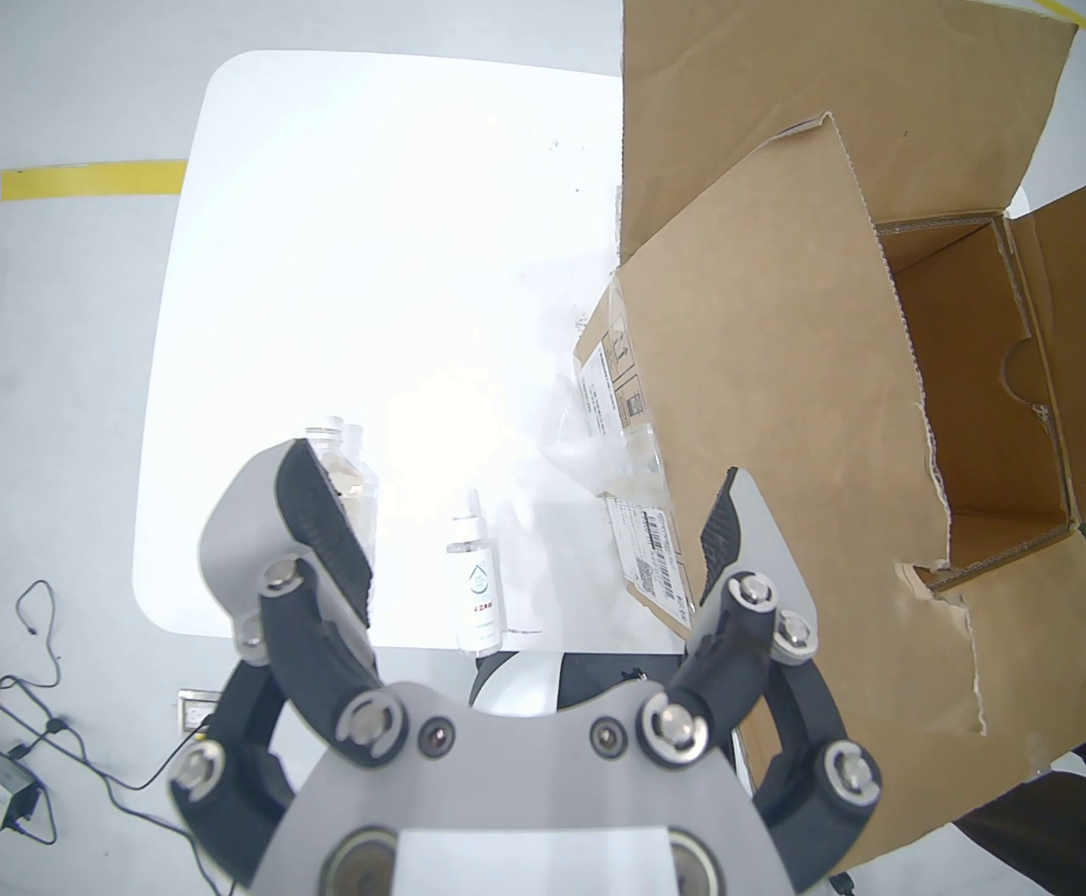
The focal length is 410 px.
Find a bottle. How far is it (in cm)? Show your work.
Location: (473, 570)
Edge pixels: (461, 494), (483, 656)
Span in pixels = sqrt((483 - 461)^2 + (656 - 494)^2) = 163 px
True span ≈ 13.7 cm
Depth = focal length * true span / span in pixels = 410 * 13.7 / 163 = 34.5 cm
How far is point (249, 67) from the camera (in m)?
0.389
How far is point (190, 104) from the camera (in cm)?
99.0
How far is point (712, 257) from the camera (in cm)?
18.6
